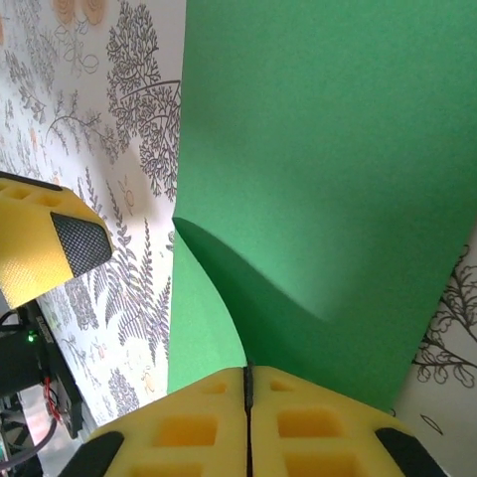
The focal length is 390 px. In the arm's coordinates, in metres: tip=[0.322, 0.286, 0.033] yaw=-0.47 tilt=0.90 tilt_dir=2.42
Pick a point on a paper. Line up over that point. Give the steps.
Paper: at (350, 149)
Where the gripper would land: (304, 356)
Gap right in the picture ≈ 0.011 m
Gap up in the picture ≈ 0.055 m
Picture right, in the arm's axes = (cos(yaw), sin(yaw)) = (cos(-0.47), sin(-0.47)) = (0.892, -0.453)
Picture up, in the arm's axes = (-sin(yaw), cos(yaw)) = (0.453, 0.892)
Move = gap right × picture right + gap up × picture up = 0.011 × (0.892, -0.453) + 0.055 × (0.453, 0.892) = (0.035, 0.044) m
New position = tip + move = (0.322, 0.286) + (0.035, 0.044) = (0.357, 0.330) m
Length of the move = √(0.035² + 0.044²) = 0.056 m
Already lined up (within 0.02 m)? 0.056 ≥ 0.02, so no
